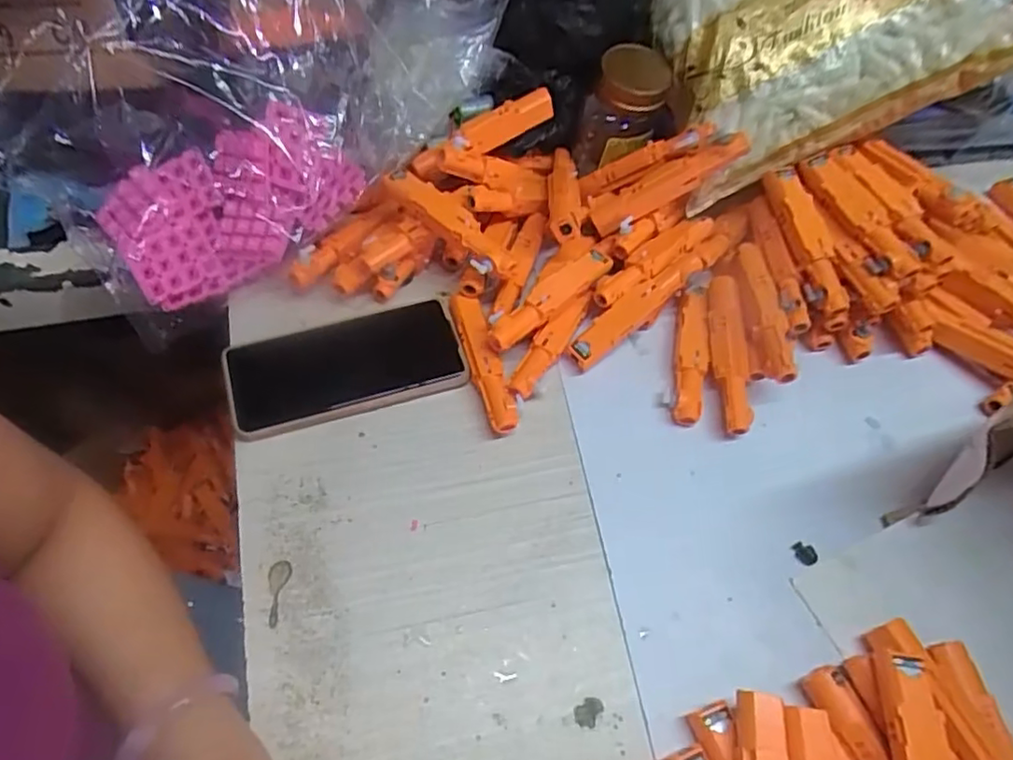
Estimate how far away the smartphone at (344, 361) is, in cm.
43.1
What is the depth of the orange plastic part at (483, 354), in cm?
43.3
